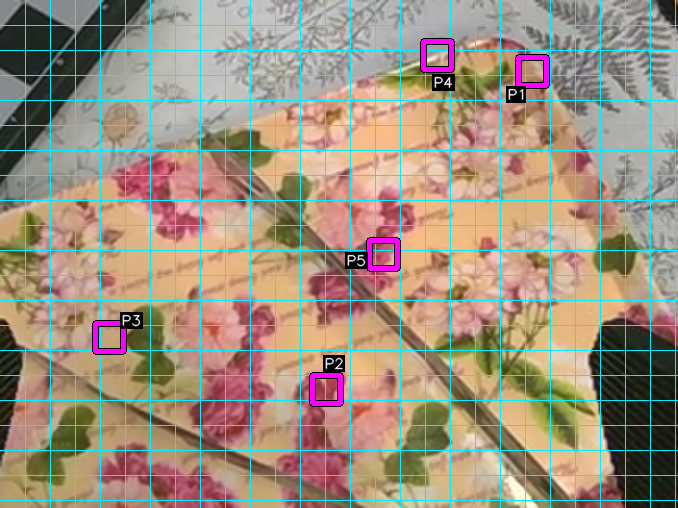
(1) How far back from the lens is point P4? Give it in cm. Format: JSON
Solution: {"result_cm": 44.9}
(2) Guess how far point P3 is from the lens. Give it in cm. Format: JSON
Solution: {"result_cm": 42.6}
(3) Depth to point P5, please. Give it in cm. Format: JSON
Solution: {"result_cm": 42.7}
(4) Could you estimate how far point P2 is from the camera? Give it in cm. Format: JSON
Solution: {"result_cm": 40.9}
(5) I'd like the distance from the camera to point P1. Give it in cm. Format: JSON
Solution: {"result_cm": 43.9}
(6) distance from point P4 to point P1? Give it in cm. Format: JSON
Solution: {"result_cm": 4.4}
